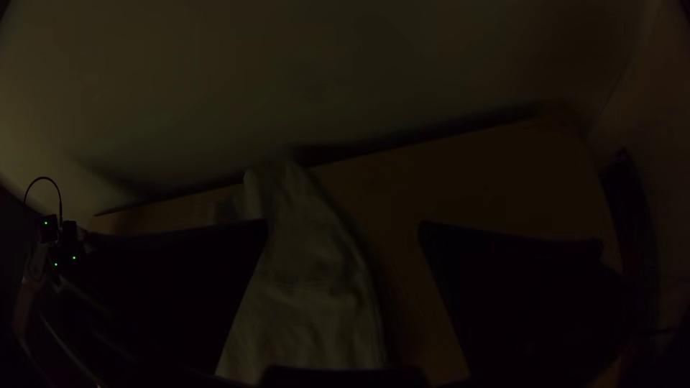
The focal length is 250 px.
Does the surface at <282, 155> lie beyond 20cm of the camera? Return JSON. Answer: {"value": true}
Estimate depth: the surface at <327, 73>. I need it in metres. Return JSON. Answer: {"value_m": 0.227}
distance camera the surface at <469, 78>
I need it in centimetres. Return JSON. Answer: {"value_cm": 24.7}
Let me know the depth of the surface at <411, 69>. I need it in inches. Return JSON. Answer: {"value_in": 9.1}
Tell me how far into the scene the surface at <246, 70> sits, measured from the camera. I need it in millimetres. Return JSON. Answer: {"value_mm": 209}
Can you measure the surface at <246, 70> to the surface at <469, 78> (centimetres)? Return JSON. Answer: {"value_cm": 24.1}
